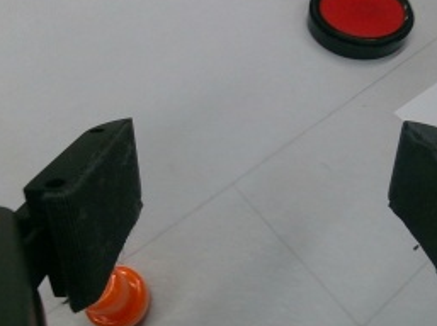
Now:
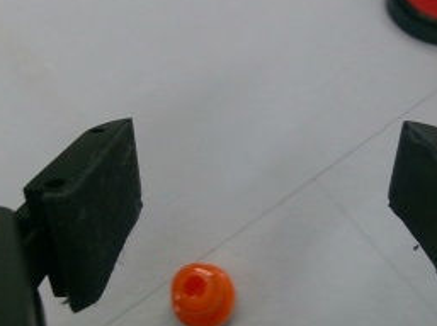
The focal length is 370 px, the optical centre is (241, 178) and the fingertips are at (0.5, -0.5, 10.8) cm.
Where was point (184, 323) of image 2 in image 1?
[97, 325]
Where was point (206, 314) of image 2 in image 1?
[114, 314]
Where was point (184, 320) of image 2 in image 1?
[97, 322]
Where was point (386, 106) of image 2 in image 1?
[304, 114]
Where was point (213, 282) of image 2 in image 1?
[124, 285]
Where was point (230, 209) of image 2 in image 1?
[151, 215]
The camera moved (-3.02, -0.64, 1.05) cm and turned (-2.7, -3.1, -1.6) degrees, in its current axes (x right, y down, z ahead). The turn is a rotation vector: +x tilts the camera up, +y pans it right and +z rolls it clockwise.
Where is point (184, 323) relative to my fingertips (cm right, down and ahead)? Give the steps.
Match in image 1: (97, 325)
Lens distortion: small
Corrected for the turn = (97, 325) rotated by (2.7, 3.1, 1.6) degrees = (118, 299)
Shift in x = 118 - 184 = -66 px
Pixels from centre = 118 - 241 = -123 px
Depth = (focal length * move right - pixels from centre * move ahead) / shift = (370 * (-3.02) - (-123) * 1.05) / (-66) = (-1117.4 - (-129.15)) / (-66) = -988.25 / (-66) = 15.0 cm
Right of the camera = (x - centre x) * depth / focal length = (184 - 241) * 15.0 / 370 = -2.3 cm
Down from the camera = (y - centre y) * depth / focal length = (323 - 178) * 15.0 / 370 = 5.9 cm
Offset = (right, down, depth) - fingertips = (-2.3, 5.9, 15.0) - (0.5, -0.5, 10.8) = (-2.8, 6.4, 4.2) cm
Between the fingers? no
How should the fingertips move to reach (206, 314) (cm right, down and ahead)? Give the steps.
Match in image 1: (114, 314)
Lens distortion: small
Corrected for the turn = (114, 314) rotated by (2.7, 3.1, 1.6) degrees = (134, 289)
Shift in x = 134 - 206 = -72 px
Pixels from centre = 134 - 241 = -107 px
Depth = (focal length * move right - pixels from centre * move ahead) / shift = (370 * (-3.02) - (-107) * 1.05) / (-72) = (-1117.4 - (-112.35)) / (-72) = -1005.05 / (-72) = 14.0 cm
Right of the camera = (x - centre x) * depth / focal length = (206 - 241) * 14.0 / 370 = -1.3 cm
Down from the camera = (y - centre y) * depth / focal length = (314 - 178) * 14.0 / 370 = 5.1 cm
Offset = (right, down, depth) - fingertips = (-1.3, 5.1, 14.0) - (0.5, -0.5, 10.8) = (-1.8, 5.6, 3.2) cm
Between the fingers? no
